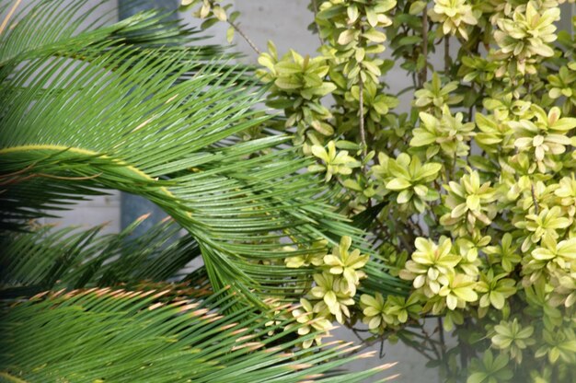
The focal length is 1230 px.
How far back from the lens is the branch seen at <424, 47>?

approximately 2.0 metres

